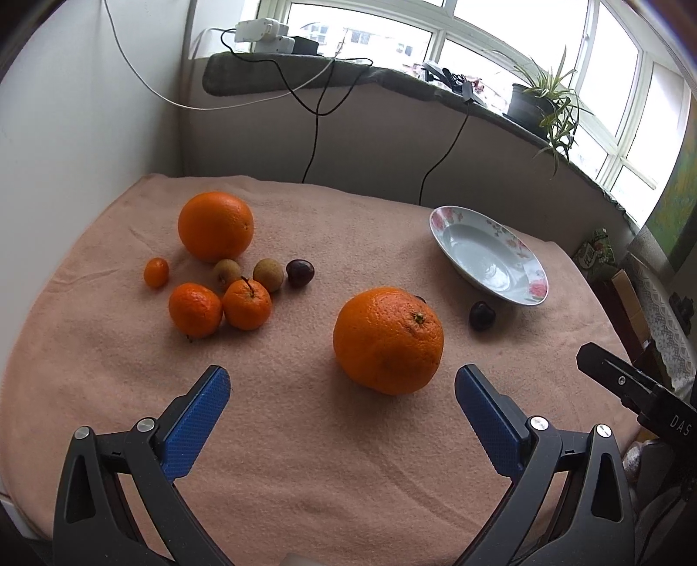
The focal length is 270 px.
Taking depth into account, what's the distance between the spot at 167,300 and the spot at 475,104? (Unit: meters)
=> 0.580 meters
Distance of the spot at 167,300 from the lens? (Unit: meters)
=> 0.188 meters
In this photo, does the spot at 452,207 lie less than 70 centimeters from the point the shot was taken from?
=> yep
